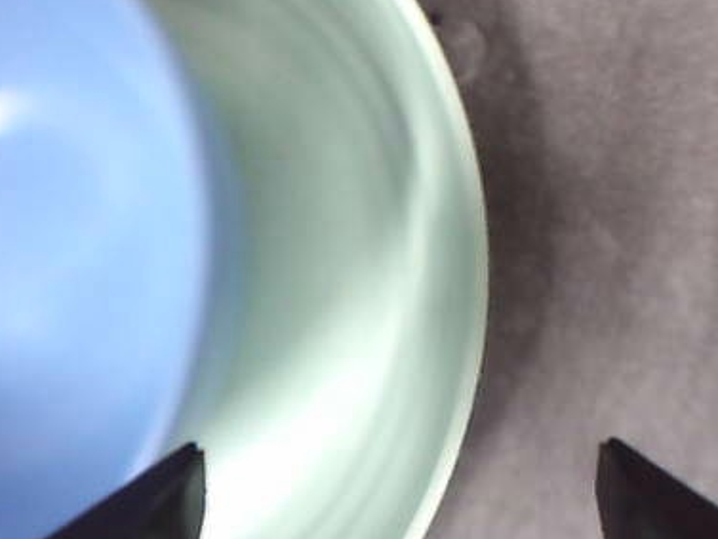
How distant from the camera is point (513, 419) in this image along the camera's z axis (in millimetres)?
178

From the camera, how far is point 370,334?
0.598ft

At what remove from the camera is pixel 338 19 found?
0.597 feet

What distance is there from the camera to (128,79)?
0.197 meters

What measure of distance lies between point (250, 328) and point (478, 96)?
0.072 meters

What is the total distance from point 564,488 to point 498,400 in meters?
0.022

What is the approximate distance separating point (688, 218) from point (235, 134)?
0.101 m

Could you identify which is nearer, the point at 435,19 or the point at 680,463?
the point at 680,463

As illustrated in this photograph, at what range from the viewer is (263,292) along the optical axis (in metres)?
0.194

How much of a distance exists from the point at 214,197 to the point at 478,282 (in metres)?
0.059

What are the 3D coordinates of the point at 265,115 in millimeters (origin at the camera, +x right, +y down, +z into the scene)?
(-21, -35, 196)

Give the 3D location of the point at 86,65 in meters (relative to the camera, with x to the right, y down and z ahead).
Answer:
(-0.061, -0.046, 0.197)

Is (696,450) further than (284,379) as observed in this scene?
No

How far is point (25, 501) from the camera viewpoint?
0.189 meters

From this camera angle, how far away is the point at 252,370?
0.632 ft

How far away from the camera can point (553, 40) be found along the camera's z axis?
0.590ft

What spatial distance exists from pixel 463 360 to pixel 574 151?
53mm

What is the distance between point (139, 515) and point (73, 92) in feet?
0.444

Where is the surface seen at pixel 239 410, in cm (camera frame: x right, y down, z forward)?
(-2.7, 3.1, 19.3)

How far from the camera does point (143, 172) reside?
205 millimetres

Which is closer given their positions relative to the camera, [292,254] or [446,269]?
[446,269]
